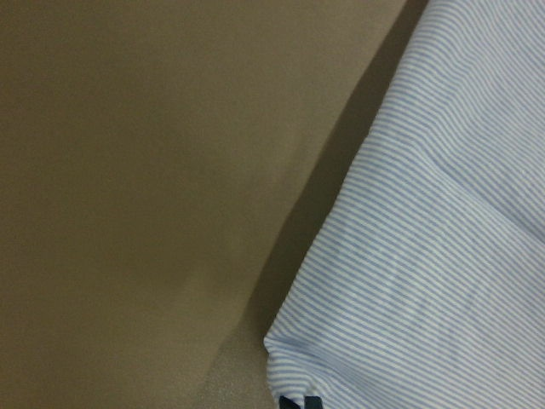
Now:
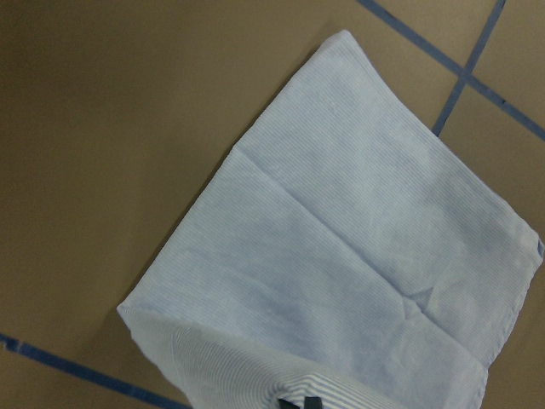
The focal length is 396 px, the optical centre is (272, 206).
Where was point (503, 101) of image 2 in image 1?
out of view
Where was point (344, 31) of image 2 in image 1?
out of view
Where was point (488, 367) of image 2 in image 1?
out of view
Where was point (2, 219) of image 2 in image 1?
out of view
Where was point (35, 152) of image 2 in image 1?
out of view
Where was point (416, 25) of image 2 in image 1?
out of view
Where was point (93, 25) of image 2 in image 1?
out of view
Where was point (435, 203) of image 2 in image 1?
out of view
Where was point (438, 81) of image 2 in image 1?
out of view
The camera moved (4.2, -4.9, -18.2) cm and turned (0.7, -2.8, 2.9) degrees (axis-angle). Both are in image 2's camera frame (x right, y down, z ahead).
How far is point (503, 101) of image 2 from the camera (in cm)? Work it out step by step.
Same point in image 1: out of view, so can't triangulate
Depth ~ 40.1 cm
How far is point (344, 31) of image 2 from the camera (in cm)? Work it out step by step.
Same point in image 1: out of view, so can't triangulate
Depth ~ 34.8 cm
